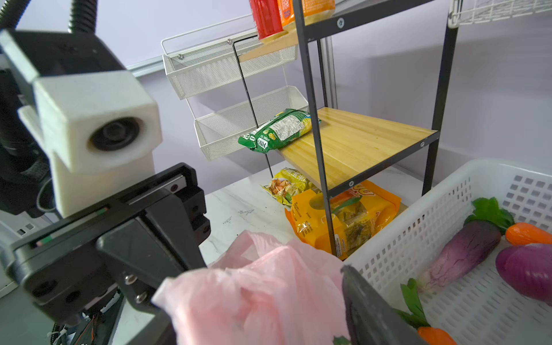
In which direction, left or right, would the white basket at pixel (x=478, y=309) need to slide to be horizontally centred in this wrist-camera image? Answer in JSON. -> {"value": "left"}
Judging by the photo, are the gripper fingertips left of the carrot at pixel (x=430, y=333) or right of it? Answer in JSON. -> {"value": "left"}
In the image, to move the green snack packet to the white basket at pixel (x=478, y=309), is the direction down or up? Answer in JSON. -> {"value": "down"}
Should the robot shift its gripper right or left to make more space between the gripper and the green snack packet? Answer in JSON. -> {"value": "left"}
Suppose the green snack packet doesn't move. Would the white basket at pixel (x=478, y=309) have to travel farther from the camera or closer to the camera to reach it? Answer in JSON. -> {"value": "farther"}
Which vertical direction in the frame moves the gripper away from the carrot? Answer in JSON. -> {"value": "up"}
